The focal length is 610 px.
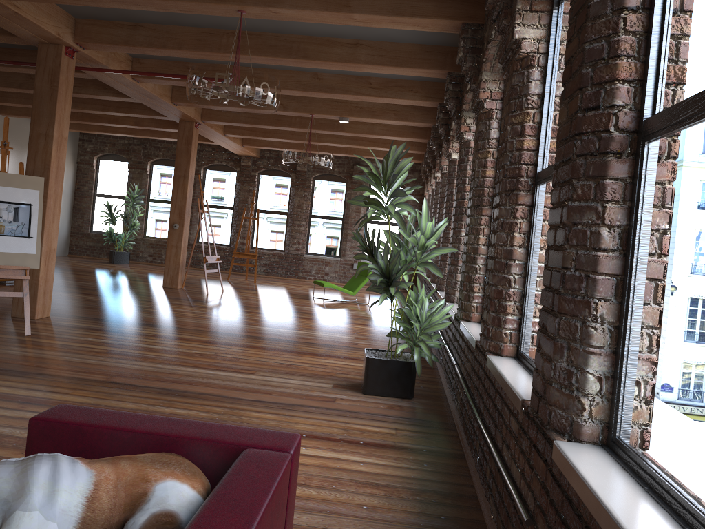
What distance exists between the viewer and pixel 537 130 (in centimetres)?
342

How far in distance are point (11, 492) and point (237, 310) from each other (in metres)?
7.69

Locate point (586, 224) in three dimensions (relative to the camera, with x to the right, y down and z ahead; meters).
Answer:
(0.77, -0.04, 2.02)

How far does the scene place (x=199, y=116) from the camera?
36.4 ft

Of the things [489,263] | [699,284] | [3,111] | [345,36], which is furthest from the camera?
[3,111]

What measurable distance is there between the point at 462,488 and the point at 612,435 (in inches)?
60.6

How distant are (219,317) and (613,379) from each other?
6.94 metres

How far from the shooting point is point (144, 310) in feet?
26.9

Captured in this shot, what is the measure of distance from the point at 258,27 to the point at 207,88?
6.15 ft

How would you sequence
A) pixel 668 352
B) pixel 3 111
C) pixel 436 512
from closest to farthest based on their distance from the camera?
1. pixel 668 352
2. pixel 436 512
3. pixel 3 111

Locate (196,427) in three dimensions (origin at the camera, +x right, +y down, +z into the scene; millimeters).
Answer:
(-515, 631, 2014)

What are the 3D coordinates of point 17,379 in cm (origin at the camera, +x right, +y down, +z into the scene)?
(-244, 104, 444)

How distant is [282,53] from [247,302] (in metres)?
4.84

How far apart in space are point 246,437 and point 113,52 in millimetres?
7027

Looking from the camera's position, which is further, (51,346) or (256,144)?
(256,144)

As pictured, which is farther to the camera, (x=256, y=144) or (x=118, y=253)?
(x=118, y=253)

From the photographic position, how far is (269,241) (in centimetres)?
1613

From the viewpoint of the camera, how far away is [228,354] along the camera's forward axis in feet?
19.7

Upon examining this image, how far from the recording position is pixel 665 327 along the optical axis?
165cm

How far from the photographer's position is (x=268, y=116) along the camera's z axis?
11.1m

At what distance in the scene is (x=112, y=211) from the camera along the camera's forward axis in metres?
15.4

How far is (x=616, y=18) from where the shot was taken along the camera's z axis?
77.9 inches

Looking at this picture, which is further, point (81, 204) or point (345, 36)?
point (81, 204)
